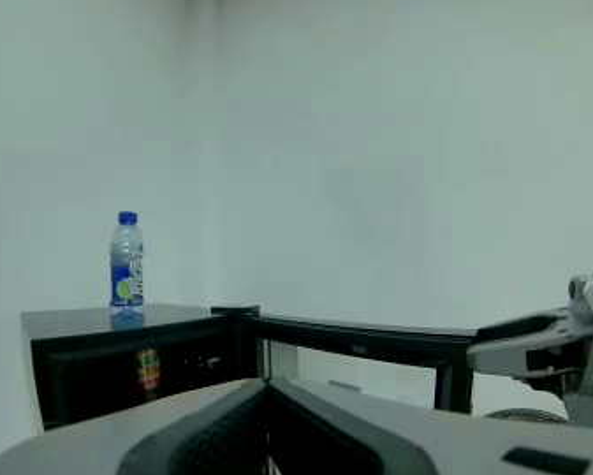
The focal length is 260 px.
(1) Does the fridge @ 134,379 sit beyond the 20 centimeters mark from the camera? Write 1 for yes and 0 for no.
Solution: 1
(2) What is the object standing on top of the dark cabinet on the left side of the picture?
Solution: It is a clear plastic bottle with a blue cap and a blue label.
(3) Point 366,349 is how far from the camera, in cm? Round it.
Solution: Somewhere near 36 centimeters.
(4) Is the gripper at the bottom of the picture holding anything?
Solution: No, the gripper doesn't appear to be holding anything.
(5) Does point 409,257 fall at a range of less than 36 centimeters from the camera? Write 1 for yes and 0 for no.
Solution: 0
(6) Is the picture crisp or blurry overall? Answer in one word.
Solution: Blurry
